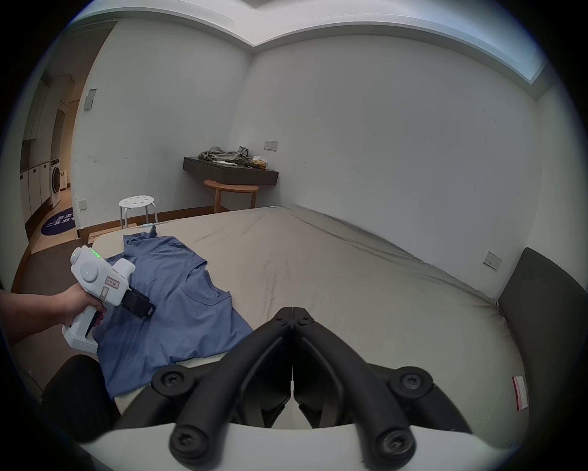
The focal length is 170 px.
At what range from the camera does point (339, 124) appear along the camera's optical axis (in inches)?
46.89

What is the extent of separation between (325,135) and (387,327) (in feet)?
4.601

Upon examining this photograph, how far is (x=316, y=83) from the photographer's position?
1.179 meters

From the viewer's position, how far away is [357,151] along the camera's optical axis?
1.173 meters

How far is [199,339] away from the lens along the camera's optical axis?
0.938 ft

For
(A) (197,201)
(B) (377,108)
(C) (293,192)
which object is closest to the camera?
(B) (377,108)

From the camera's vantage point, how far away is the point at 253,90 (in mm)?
1565

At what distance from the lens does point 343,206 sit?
133.8 cm

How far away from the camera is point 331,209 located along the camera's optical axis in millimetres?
1404

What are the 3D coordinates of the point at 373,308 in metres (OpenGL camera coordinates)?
(0.268, -0.245, -0.520)

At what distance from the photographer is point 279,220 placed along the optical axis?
1074mm

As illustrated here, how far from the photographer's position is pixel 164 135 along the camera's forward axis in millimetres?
1281

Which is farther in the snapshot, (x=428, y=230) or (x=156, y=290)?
(x=428, y=230)

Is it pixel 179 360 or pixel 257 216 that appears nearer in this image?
pixel 179 360

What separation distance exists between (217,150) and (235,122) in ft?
2.191

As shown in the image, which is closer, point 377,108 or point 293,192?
point 377,108

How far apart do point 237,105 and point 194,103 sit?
1.973 feet

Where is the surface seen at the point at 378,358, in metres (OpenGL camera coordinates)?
(0.215, -0.312, -0.337)

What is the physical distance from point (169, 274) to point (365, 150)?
1.378m

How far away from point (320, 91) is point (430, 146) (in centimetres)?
102.9

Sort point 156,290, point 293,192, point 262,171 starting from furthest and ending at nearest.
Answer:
point 293,192
point 262,171
point 156,290

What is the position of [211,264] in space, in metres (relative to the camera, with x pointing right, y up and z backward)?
(-0.278, -0.096, -0.538)

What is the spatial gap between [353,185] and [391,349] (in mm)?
1149
